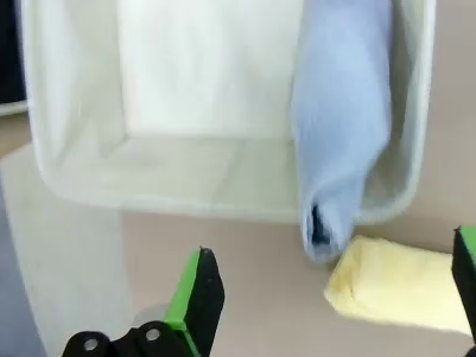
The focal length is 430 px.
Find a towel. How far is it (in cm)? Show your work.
Position in the image: (342, 91)
Endpoints: (292, 96), (390, 97)
Span in pixels = √((390 − 292)² + (97 − 96)²) = 98 px
Actual span ≈ 6.6 cm
Depth = focal length × actual span / span in pixels = 430 × 6.6 / 98 = 29.0 cm
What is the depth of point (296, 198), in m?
0.306
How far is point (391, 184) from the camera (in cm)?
29.5
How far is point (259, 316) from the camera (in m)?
0.496
